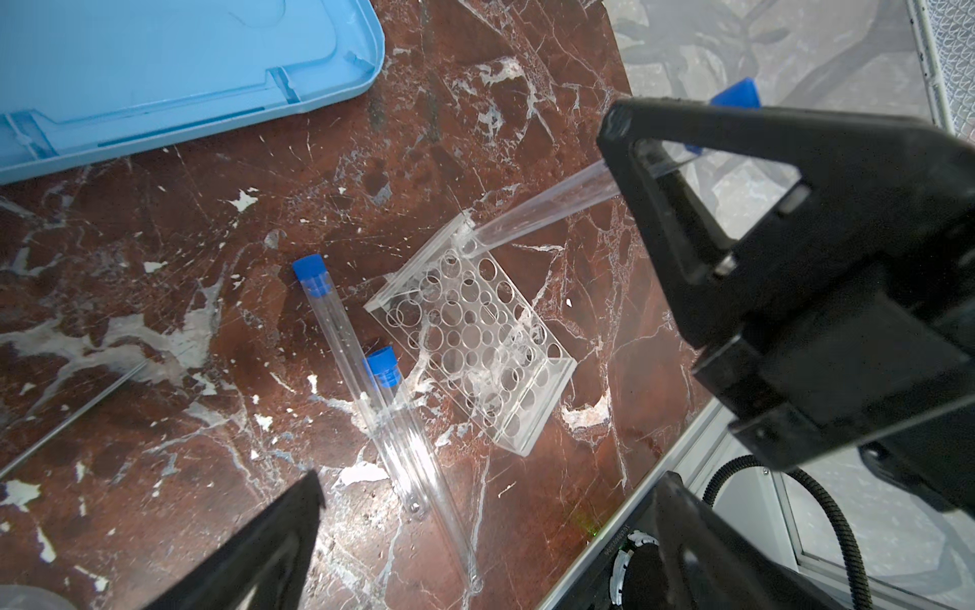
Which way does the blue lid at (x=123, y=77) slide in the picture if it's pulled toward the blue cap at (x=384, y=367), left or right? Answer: right
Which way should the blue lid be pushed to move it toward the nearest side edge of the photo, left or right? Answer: left
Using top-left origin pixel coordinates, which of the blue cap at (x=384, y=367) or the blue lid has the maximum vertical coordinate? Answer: the blue cap
